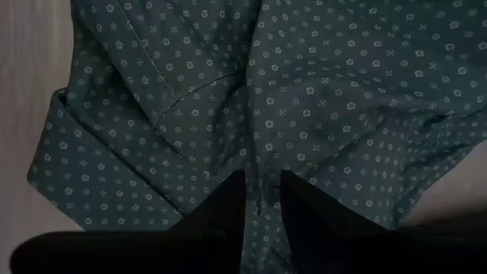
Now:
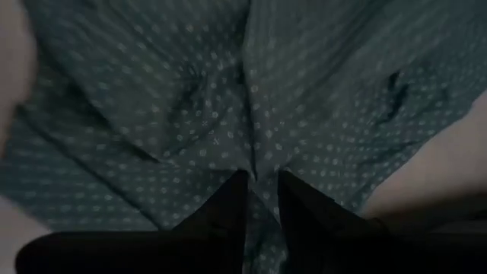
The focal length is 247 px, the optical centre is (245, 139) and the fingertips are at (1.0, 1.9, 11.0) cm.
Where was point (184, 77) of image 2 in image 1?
[227, 74]
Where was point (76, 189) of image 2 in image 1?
[116, 186]
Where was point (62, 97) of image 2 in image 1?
[104, 84]
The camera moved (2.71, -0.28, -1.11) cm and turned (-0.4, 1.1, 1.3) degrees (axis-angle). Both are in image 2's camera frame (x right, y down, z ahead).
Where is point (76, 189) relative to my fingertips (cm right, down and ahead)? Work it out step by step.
Match in image 1: (116, 186)
Lens distortion: small
With the camera's turn undone = (116, 186) rotated by (0.4, -1.1, -1.3) degrees = (111, 188)
Disparity in x = 111 - 76 = 35 px
Pixels from centre = 111 - 245 = -134 px
Depth = (focal length · move right - pixels from centre · move ahead) / disparity = (247 · 2.71 - (-134) · (-1.11)) / 35 = (669.37 - 148.74) / 35 = 520.63 / 35 = 14.9 cm
Right of the camera = (x - centre x) · depth / focal length = (76 - 245) · 14.9 / 247 = -10.2 cm
Down from the camera = (y - centre y) · depth / focal length = (189 - 139) · 14.9 / 247 = 3.0 cm
Offset = (right, down, depth) - fingertips = (-10.2, 3.0, 14.9) - (1.0, 1.9, 11.0) = (-11.2, 1.1, 3.9) cm
Between the fingers? no
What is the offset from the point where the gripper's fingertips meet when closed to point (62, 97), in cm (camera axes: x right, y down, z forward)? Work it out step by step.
Match in image 1: (104, 84)
Lens distortion: small
With the camera's turn undone = (104, 84) rotated by (0.4, -1.1, -1.3) degrees = (96, 85)
Disparity in x = 96 - 62 = 34 px
Pixels from centre = 96 - 245 = -149 px
Depth = (focal length · move right - pixels from centre · move ahead) / disparity = (247 · 2.71 - (-149) · (-1.11)) / 34 = (669.37 - 165.39) / 34 = 503.98 / 34 = 14.8 cm
Right of the camera ≈ -11.1 cm
Down from the camera ≈ -2.6 cm
Offset = (right, down, depth) - fingertips = (-11.1, -2.6, 14.8) - (1.0, 1.9, 11.0) = (-12.1, -4.5, 3.8) cm
Between the fingers? no
